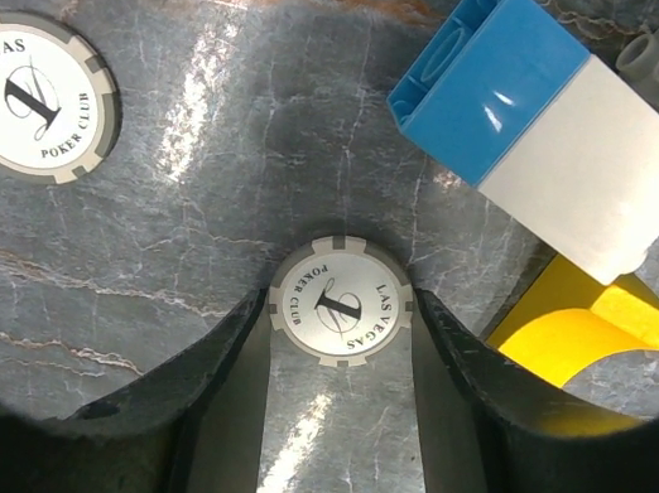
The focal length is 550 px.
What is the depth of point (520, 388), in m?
0.082
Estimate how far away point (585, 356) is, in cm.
15.0
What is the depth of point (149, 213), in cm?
14.2
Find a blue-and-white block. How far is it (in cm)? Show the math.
Pixel: (513, 106)
Endpoints: (500, 207), (608, 68)
Apparent size = sqrt((608 - 500)**2 + (207 - 68)**2) = 176 px
Actual size ~ 3.1 cm
Depth = focal length * actual size / apparent size = 550 * 3.1 / 176 = 9.7 cm
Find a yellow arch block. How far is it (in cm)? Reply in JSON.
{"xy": [576, 320], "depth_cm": 13.8}
